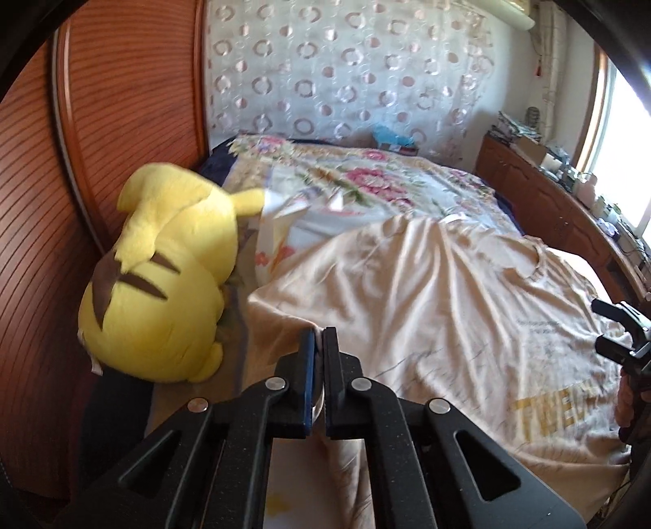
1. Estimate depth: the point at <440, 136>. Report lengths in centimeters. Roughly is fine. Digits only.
163
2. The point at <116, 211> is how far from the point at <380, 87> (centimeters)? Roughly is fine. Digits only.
181
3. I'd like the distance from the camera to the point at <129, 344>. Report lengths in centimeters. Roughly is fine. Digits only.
24
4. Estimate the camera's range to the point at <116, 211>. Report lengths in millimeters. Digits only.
478
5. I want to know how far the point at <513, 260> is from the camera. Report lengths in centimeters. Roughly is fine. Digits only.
28
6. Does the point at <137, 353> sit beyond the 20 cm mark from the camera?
yep
